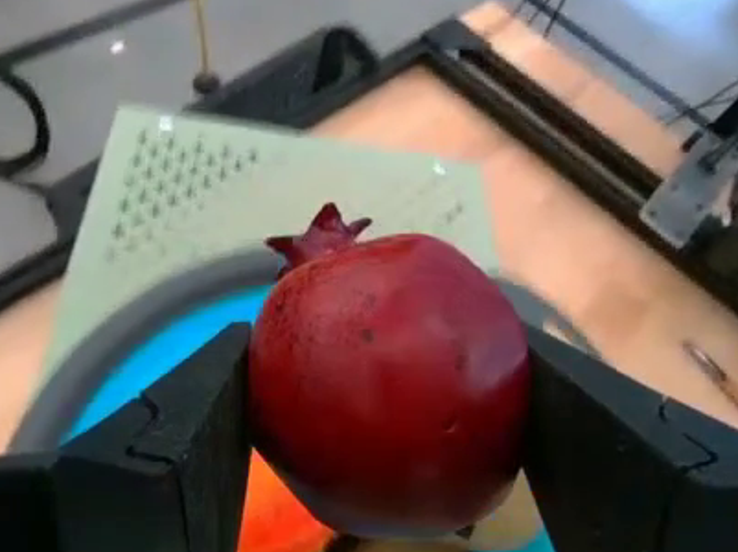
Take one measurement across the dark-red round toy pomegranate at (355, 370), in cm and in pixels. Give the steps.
Real size ≈ 4.2 cm
Endpoints: (251, 356), (526, 395)
Apparent size = √((526 - 251)² + (395 - 356)²) = 278 px
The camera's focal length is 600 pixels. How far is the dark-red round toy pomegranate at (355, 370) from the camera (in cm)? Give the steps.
Distance = focal length · real size / apparent size = 600 · 4.2 / 278 = 9.1 cm
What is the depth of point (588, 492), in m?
0.078
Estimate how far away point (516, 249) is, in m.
0.550
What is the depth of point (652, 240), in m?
0.579
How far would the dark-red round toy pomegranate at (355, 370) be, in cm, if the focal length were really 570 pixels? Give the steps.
Distance = focal length · real size / apparent size = 570 · 4.2 / 278 = 8.6 cm
